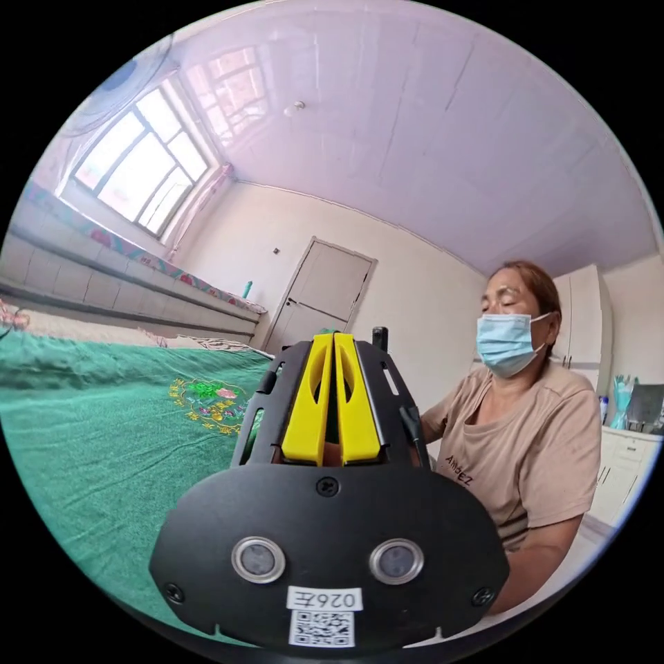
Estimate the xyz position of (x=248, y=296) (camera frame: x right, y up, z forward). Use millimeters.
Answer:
(-2065, 1026, 4320)

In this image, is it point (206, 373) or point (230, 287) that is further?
point (230, 287)

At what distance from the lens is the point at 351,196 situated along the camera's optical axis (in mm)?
4176

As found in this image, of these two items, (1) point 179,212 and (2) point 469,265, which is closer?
(1) point 179,212

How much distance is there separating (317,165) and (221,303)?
3729mm

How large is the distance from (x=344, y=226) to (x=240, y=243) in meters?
2.718

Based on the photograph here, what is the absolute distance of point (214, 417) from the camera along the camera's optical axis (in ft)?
2.126

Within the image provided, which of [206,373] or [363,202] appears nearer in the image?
[206,373]

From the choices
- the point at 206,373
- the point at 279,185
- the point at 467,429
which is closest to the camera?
the point at 467,429

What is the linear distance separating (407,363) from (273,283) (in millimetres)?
3619

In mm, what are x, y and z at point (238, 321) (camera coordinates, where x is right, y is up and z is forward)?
(-1908, 346, 3583)

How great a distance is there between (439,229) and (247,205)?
205.14 inches

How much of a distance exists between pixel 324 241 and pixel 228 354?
3959mm

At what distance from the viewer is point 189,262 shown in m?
4.204

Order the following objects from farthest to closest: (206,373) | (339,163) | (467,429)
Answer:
1. (339,163)
2. (206,373)
3. (467,429)

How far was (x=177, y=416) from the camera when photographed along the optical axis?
51.5cm

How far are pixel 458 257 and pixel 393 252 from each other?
2.150m

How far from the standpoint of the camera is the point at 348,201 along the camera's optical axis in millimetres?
4376

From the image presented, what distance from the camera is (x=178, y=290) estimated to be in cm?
187.4

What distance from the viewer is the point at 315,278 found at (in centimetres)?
439.7

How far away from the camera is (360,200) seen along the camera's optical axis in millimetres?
4213

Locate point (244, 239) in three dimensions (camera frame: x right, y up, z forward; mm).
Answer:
(-2350, 2582, 4351)

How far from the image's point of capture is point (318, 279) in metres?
4.400
